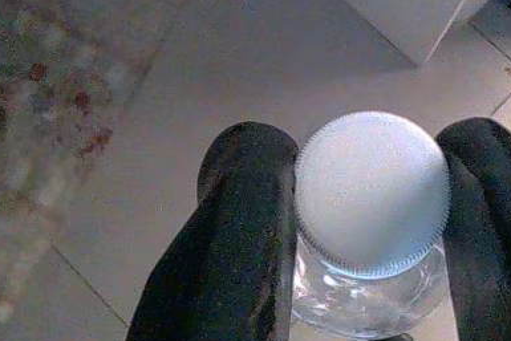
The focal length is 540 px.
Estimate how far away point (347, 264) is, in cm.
8.7
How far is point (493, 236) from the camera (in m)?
0.070
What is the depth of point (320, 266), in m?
0.100
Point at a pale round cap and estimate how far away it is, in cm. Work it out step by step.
Pixel: (370, 171)
Edges: (372, 112), (372, 277)
Span in the image = 277 - 112 = 165 px
Physical span ~ 2.8 cm
Distance from the camera = focal length * physical span / span in the image = 540 * 2.8 / 165 = 9.2 cm
